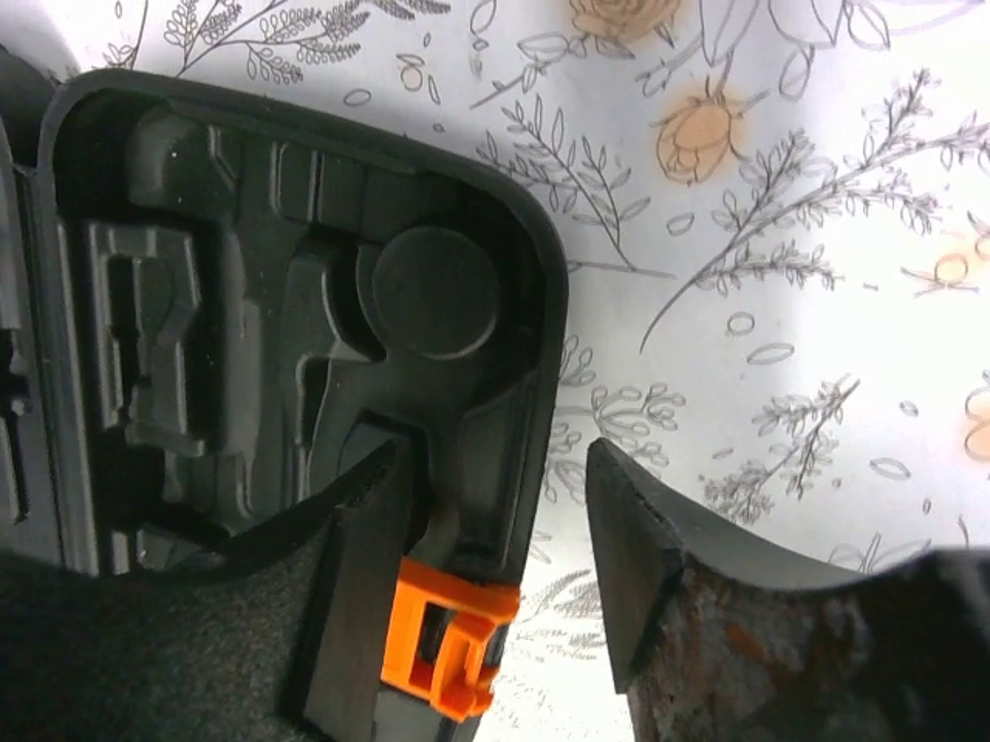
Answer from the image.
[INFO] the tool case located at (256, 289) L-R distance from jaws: 7.0 centimeters left
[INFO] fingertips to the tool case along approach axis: 5.0 centimeters
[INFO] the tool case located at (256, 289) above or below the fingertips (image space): above
